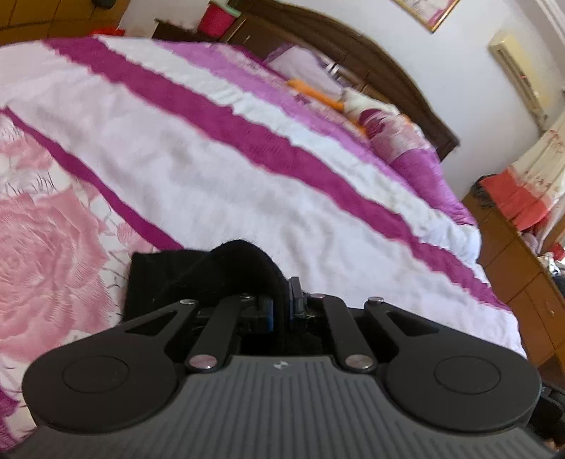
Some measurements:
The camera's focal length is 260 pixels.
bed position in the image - column 212, row 168
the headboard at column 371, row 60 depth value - 159.5 centimeters
